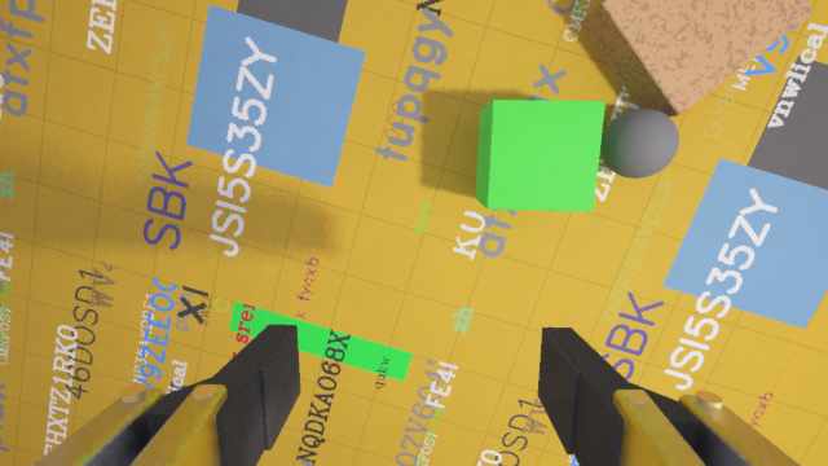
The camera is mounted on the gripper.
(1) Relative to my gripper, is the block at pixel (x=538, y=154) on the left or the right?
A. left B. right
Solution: B
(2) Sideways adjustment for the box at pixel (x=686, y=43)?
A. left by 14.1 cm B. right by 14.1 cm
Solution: B
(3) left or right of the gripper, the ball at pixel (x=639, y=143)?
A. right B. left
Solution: A
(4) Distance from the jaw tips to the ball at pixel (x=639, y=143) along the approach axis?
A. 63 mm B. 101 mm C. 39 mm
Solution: B
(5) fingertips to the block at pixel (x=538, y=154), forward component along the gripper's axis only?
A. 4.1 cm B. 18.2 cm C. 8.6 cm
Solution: C
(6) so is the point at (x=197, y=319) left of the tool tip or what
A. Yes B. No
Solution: A
